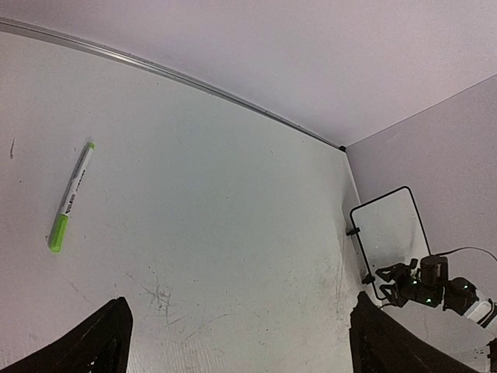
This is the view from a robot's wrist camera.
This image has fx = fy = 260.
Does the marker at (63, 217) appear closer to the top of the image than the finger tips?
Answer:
yes
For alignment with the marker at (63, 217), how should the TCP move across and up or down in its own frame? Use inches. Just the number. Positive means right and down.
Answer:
[-7.7, 2.1]
